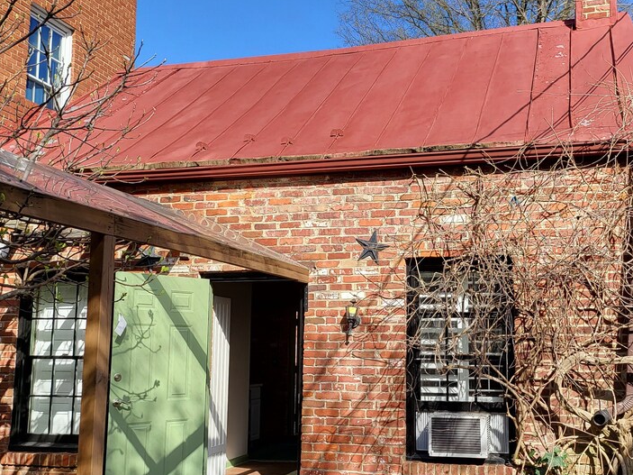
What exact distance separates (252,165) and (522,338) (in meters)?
3.13

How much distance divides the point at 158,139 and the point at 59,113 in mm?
3049

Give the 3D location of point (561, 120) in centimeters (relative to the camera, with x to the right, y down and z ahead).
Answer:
(232, -111, 620)

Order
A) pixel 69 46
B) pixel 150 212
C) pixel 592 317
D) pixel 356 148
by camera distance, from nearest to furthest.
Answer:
pixel 150 212, pixel 592 317, pixel 356 148, pixel 69 46

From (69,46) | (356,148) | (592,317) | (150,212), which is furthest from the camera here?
(69,46)

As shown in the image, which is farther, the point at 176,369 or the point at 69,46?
the point at 69,46

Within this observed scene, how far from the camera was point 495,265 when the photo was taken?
5704 millimetres

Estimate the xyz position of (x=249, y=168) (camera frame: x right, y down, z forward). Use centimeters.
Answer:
(-65, -68, 690)

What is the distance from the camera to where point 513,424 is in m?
5.86

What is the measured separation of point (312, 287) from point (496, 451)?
229 centimetres

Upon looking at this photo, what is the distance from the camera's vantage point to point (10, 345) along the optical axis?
7.56 meters

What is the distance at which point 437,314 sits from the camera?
242 inches

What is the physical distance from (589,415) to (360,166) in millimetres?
3028

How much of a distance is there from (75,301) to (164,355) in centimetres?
144

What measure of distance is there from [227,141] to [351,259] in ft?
6.92

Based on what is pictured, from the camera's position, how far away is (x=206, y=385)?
275 inches

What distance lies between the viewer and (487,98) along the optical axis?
7.04 metres

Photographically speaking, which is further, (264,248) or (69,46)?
(69,46)

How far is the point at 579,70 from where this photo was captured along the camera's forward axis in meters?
7.02

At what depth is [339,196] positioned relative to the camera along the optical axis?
6.60 metres

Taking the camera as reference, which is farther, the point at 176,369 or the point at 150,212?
the point at 176,369

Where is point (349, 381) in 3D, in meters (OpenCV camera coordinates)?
(0.31, 1.34, 6.26)

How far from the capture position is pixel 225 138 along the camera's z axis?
300 inches
